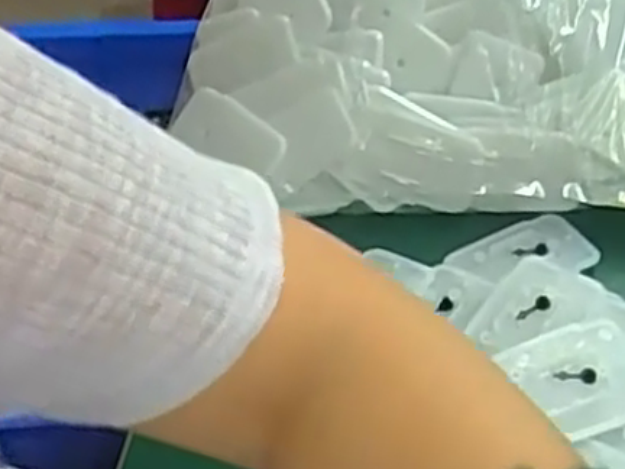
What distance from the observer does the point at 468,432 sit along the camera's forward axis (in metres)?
0.274

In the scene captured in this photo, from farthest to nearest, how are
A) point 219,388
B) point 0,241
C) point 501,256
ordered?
1. point 501,256
2. point 219,388
3. point 0,241

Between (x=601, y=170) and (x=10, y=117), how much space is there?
1.006 ft

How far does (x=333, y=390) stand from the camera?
0.282m

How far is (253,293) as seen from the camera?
0.266 meters

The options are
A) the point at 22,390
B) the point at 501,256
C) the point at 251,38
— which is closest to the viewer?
the point at 22,390

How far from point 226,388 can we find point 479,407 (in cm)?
7.3

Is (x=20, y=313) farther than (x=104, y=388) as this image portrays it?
No

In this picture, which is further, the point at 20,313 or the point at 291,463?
the point at 291,463

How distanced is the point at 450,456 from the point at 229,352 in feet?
0.228

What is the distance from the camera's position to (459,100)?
1.603 ft

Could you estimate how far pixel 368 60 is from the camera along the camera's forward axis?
49.1cm

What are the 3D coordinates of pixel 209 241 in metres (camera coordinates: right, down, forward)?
(-0.027, 0.001, 0.258)

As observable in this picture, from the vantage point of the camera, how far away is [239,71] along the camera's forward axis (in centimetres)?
51.8

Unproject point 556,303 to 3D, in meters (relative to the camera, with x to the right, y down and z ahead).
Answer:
(0.106, 0.030, 0.416)

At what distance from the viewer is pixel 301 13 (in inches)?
19.82

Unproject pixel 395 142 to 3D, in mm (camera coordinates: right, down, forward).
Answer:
(41, -45, 472)

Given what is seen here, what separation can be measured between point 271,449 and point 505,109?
24.8cm

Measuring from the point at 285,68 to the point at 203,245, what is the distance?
0.262 m

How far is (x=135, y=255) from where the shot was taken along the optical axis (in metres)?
0.243

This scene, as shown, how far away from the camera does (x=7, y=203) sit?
22.3cm

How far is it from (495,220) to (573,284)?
73 millimetres

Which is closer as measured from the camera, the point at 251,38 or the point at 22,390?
the point at 22,390
